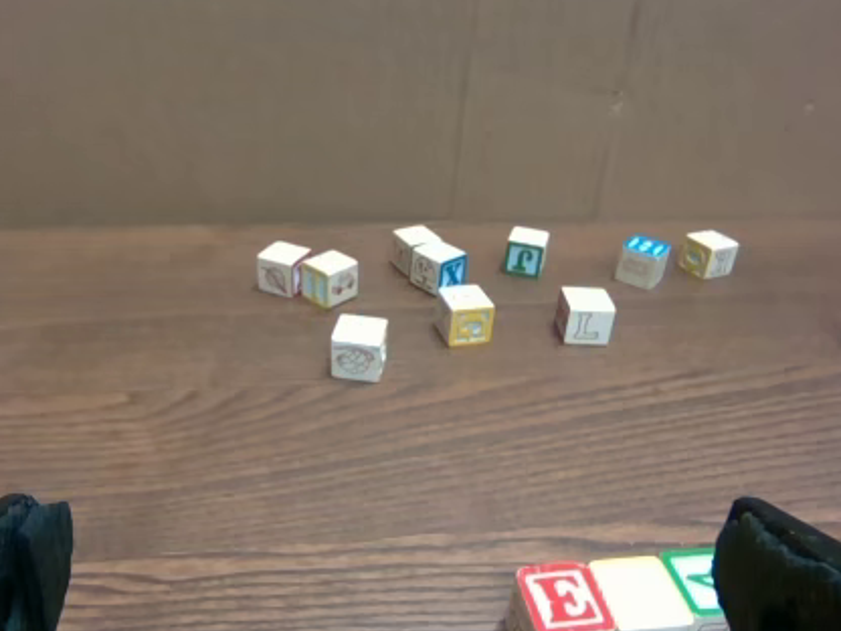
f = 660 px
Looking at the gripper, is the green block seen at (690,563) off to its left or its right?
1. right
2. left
1.
